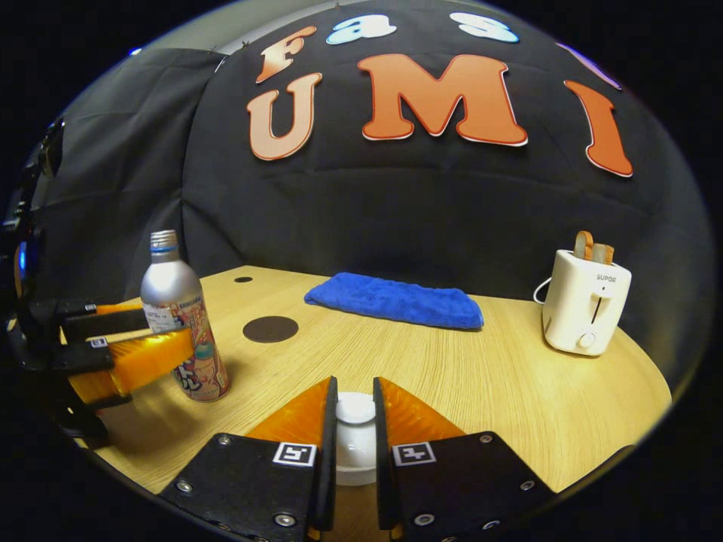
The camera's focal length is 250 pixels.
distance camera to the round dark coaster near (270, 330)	33.1 centimetres
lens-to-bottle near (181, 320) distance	15.1 centimetres
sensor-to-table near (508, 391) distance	19.5 centimetres
